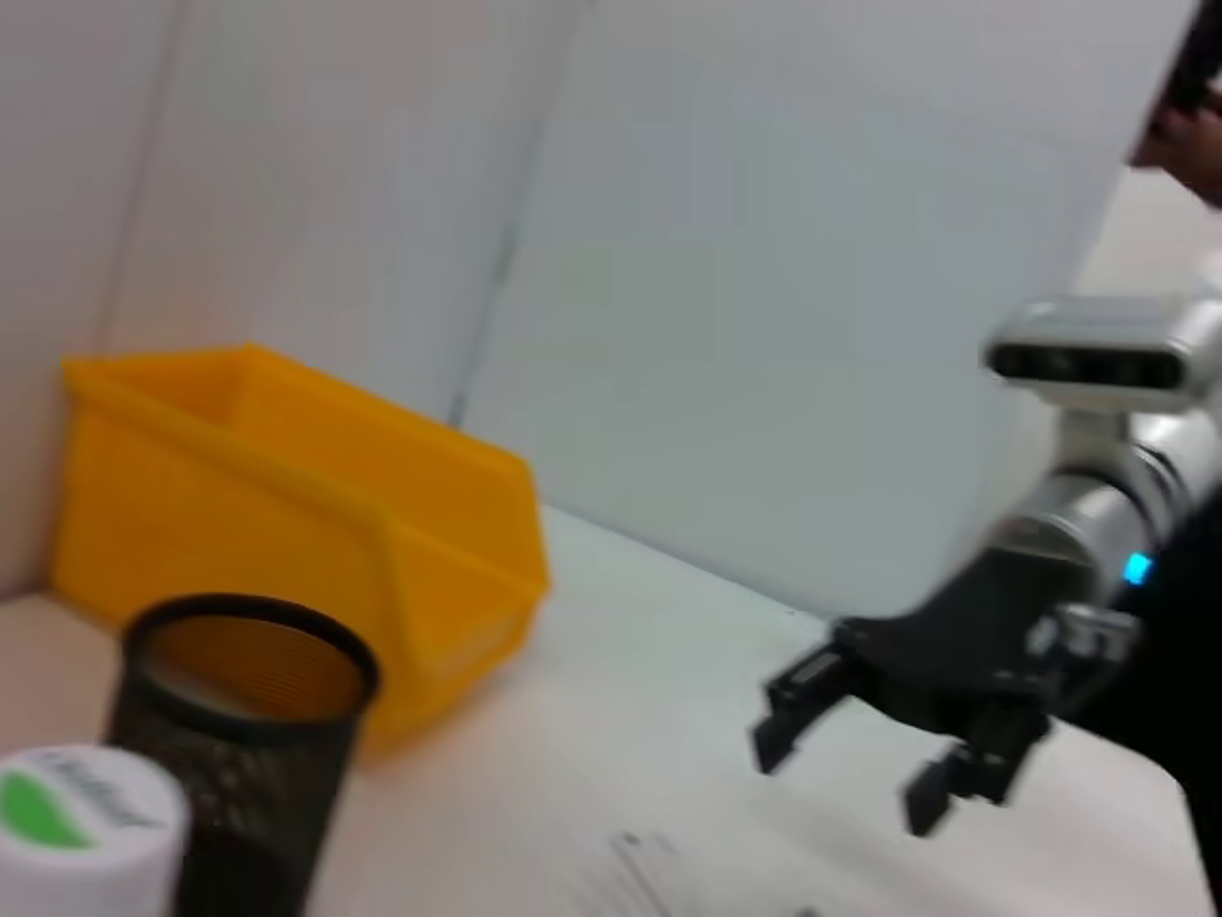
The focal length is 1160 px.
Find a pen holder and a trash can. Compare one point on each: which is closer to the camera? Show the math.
Pen holder: pixel (239, 747), depth ≈ 34.5 cm
Trash can: pixel (308, 518), depth ≈ 50.6 cm
Compare the depths: 34.5 < 50.6
Closer to the camera: pen holder
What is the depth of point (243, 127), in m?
0.58
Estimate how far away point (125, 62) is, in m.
0.50
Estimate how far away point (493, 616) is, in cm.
56.7
